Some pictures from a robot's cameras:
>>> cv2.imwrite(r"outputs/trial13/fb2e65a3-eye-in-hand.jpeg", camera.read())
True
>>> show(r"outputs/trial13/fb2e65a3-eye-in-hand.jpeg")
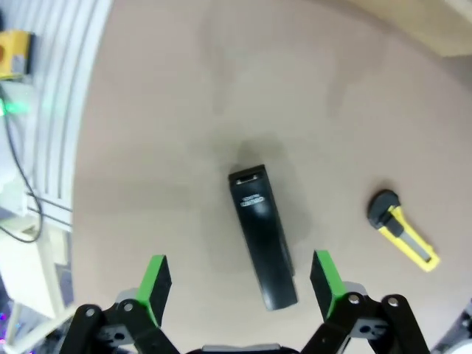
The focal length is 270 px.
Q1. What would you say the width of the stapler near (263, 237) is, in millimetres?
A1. Just about 30 mm.

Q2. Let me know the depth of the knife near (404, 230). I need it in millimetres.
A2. About 237 mm from the camera.

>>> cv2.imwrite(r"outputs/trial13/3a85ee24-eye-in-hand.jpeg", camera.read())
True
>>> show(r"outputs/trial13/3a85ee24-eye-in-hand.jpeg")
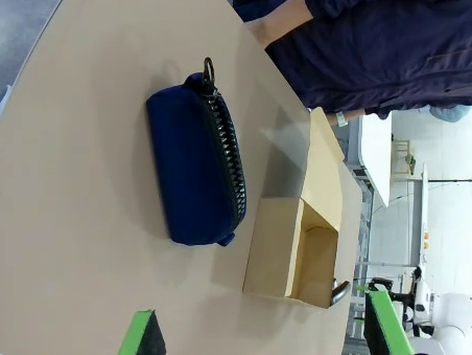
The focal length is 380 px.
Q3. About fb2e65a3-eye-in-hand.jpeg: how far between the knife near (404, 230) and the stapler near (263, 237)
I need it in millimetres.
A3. About 159 mm, straight-line.

